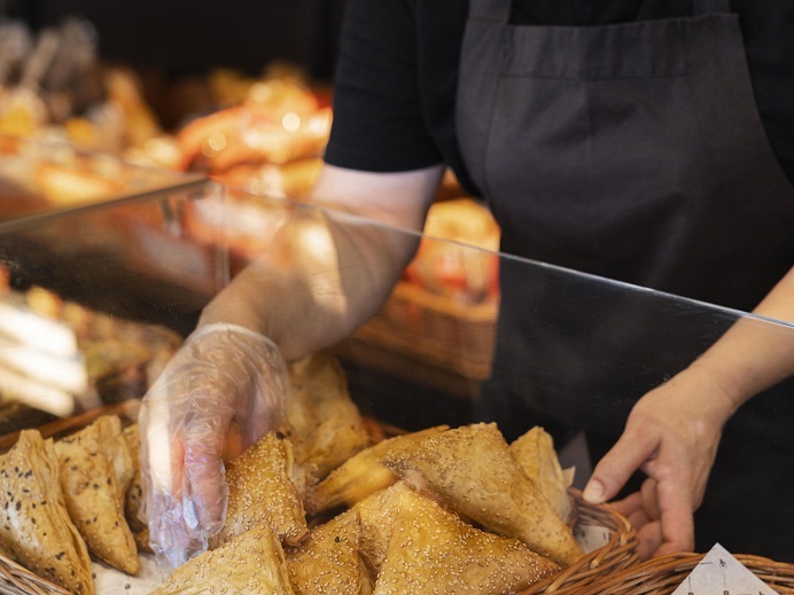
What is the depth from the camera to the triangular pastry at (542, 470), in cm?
90.8
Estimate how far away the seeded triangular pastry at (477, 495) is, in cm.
87.8
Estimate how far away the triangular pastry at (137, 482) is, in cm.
94.8
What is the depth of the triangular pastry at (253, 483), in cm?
88.9
